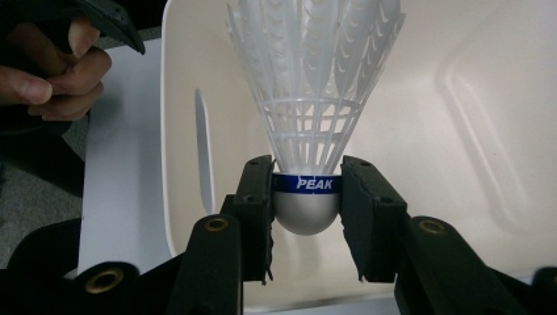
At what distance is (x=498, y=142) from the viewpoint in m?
0.251

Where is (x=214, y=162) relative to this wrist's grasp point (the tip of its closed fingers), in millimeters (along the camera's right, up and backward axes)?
(-51, 3, -77)

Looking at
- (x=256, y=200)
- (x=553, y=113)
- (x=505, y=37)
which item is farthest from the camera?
(x=505, y=37)

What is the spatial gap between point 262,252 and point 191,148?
9.3 centimetres

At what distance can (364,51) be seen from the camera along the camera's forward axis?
7.9 cm

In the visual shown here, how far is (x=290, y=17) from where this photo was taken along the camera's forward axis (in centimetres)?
7.5

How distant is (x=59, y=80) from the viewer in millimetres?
197

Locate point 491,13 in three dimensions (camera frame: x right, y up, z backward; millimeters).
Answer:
(171, 115, -227)

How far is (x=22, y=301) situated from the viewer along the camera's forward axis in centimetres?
30.8

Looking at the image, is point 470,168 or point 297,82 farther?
point 470,168

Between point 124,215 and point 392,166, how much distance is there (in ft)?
0.832

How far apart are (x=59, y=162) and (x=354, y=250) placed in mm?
408

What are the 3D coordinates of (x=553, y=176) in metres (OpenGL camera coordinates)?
(0.209, -0.015, -0.215)

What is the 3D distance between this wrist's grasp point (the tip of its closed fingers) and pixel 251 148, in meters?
0.158

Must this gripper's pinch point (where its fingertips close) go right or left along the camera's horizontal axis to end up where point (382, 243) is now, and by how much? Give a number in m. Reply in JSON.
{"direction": "right", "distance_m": 0.018}

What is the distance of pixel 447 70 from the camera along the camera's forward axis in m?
0.279

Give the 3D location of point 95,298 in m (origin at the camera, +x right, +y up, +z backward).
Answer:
(-0.033, -0.025, -0.051)

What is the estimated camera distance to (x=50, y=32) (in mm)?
175

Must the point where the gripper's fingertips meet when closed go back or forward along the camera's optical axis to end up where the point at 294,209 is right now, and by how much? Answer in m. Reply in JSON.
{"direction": "back", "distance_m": 0.022}

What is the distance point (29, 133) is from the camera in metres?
0.234

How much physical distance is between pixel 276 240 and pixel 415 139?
158 millimetres

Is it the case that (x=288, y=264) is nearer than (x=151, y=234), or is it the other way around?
(x=288, y=264)

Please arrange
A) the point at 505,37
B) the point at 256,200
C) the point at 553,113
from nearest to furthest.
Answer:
the point at 256,200
the point at 553,113
the point at 505,37

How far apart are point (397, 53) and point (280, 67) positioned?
221 millimetres

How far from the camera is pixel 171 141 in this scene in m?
0.132

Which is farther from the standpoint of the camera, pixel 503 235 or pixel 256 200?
pixel 503 235

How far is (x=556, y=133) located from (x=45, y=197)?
1342mm
